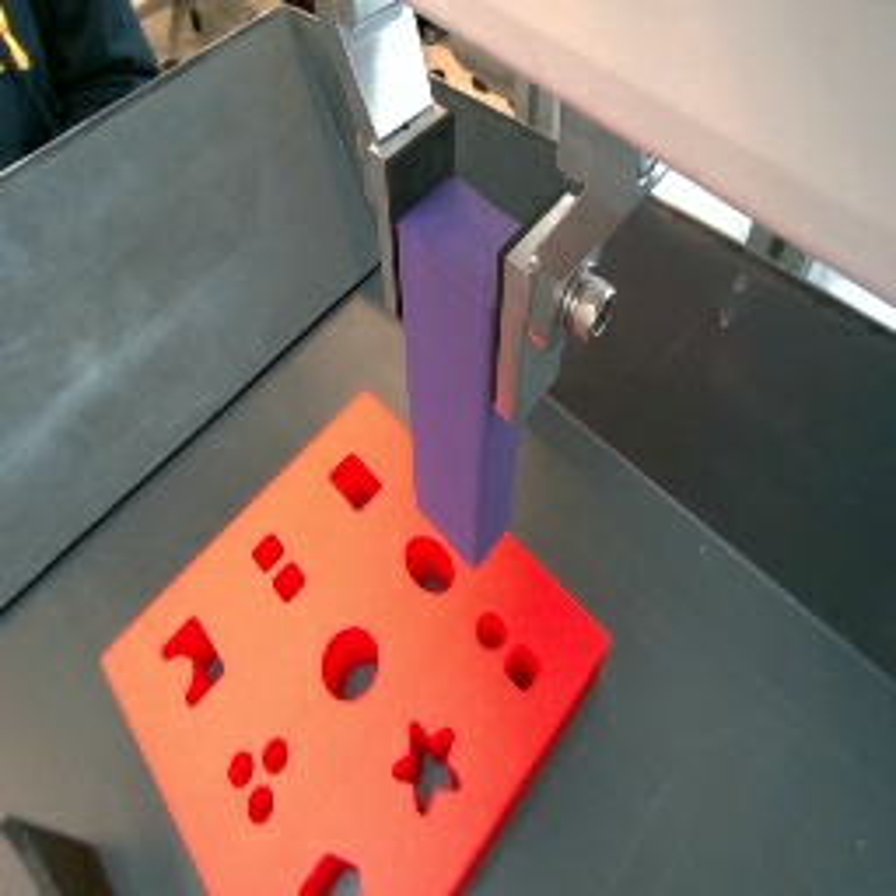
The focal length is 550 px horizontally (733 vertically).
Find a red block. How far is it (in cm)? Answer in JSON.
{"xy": [327, 687], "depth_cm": 33.0}
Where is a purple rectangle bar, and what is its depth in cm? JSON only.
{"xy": [449, 243], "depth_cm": 12.9}
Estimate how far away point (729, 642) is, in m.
0.364
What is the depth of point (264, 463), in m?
0.460
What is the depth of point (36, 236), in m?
0.435
